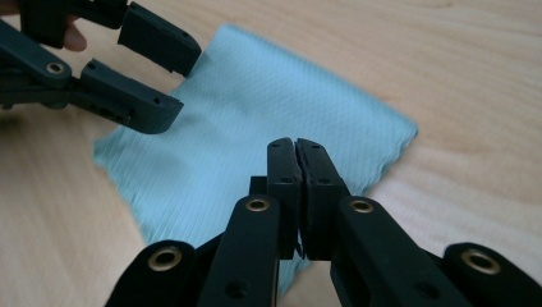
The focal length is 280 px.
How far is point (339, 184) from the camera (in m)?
0.074
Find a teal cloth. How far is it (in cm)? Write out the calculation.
Location: (260, 97)
Endpoints: (149, 242), (331, 74)
Apparent size = √((331 - 149)² + (242 - 74)²) = 248 px
Physical size ≈ 13.1 cm
Distance = focal length · physical size / apparent size = 280 · 13.1 / 248 = 14.8 cm
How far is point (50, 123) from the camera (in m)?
0.186
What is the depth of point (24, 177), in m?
0.164
